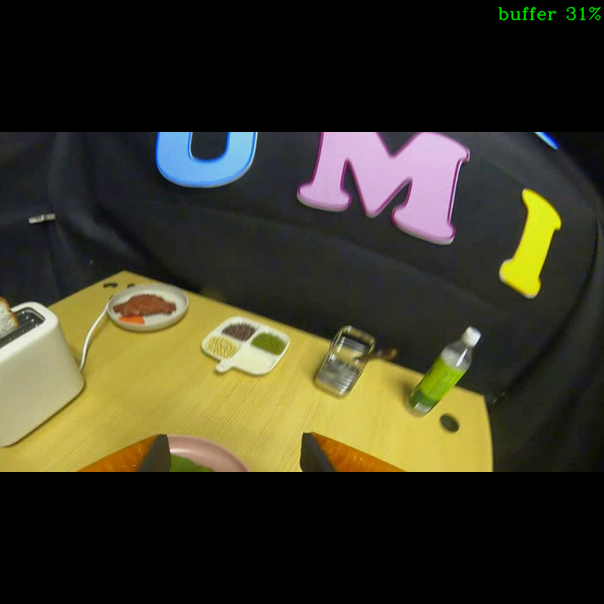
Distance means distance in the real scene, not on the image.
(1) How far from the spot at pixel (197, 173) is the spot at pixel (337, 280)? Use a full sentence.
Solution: The estimated distance from the spot at pixel (197, 173) to the spot at pixel (337, 280) is 17.8 in.
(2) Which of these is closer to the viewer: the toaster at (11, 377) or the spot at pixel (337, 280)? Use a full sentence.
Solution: For the toaster at (11, 377) versus the spot at pixel (337, 280), closer to the camera is the toaster at (11, 377).
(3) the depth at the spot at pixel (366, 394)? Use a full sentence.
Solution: The distance between the camera and the spot at pixel (366, 394) comes out to 19.4 in.
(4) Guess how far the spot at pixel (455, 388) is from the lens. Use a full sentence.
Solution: The range from the camera to the spot at pixel (455, 388) is 22.2 in.
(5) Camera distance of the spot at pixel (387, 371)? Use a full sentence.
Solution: The camera is separated from the spot at pixel (387, 371) by 22.4 in.
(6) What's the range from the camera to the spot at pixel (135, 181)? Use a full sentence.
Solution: The distance from the camera to the spot at pixel (135, 181) is 24.2 in.
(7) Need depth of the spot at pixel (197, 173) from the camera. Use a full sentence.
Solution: The spot at pixel (197, 173) has a depth from the camera of 22.7 in.
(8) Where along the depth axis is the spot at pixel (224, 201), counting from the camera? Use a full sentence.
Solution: From where the picture was taken, the spot at pixel (224, 201) is about 23.8 in away.
